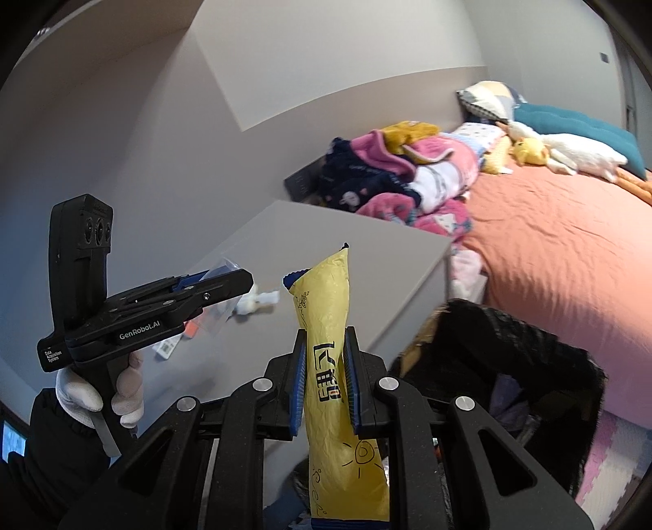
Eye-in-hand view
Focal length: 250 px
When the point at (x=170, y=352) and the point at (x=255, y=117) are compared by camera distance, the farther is the point at (x=255, y=117).
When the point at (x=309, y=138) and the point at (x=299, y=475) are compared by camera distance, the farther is the point at (x=309, y=138).
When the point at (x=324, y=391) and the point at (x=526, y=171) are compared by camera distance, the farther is the point at (x=526, y=171).
